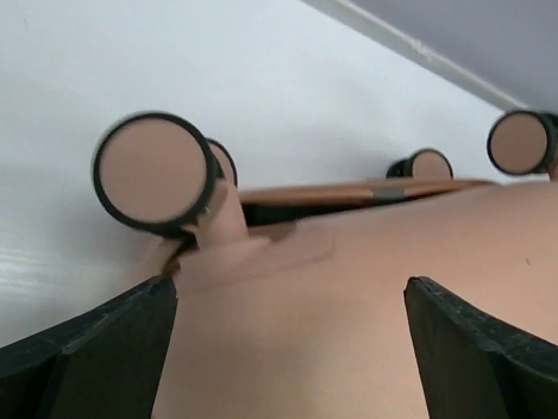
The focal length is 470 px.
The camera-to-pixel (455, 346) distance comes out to 9.5 cm.
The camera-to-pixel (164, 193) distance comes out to 20.4 cm.
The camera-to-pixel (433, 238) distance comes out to 23.9 cm.
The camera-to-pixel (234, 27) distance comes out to 43.0 cm.
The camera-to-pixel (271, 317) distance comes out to 19.5 cm.
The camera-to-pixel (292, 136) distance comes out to 43.9 cm.
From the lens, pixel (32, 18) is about 34.2 cm away.
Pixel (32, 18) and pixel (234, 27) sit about 16.3 cm from each other.
